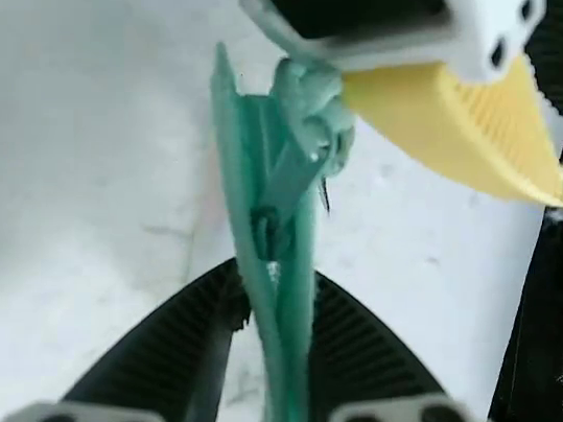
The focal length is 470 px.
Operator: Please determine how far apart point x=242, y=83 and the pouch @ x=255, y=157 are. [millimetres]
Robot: About 184 mm.
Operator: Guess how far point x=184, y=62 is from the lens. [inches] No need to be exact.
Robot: About 10 in.
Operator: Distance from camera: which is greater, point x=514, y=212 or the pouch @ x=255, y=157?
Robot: Point x=514, y=212.
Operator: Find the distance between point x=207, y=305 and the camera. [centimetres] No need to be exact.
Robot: About 11 cm.
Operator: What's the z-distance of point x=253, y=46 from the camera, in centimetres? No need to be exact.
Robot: About 28 cm.
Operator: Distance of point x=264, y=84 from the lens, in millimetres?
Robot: About 288 mm.
